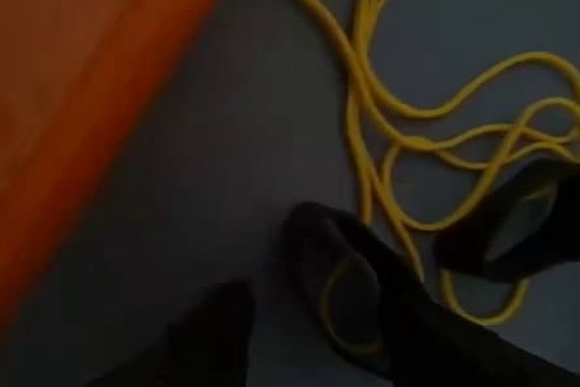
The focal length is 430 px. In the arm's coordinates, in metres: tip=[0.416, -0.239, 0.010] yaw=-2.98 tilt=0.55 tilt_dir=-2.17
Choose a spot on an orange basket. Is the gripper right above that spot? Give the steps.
Orange basket: at (7, 75)
Spot straight below the gripper: (312, 302)
Gap right in the image ≈ -0.068 m
Gap up in the image ≈ 0.048 m
Image right, in the arm's axes = (cos(yaw), sin(yaw)) = (cos(-2.98), sin(-2.98)) = (-0.987, -0.161)
Image up, in the arm's axes = (-sin(yaw), cos(yaw)) = (0.161, -0.987)
Move = gap right · image right + gap up · image up = -0.068 · (-0.987, -0.161) + 0.048 · (0.161, -0.987) = (0.075, -0.036) m
Goal = tip + move = (0.416, -0.239) + (0.075, -0.036) = (0.491, -0.275) m
Length of the move = √(0.075² + (-0.036)²) = 0.083 m
Lined up (within 0.02 m)? 0.083 ≥ 0.02, so no
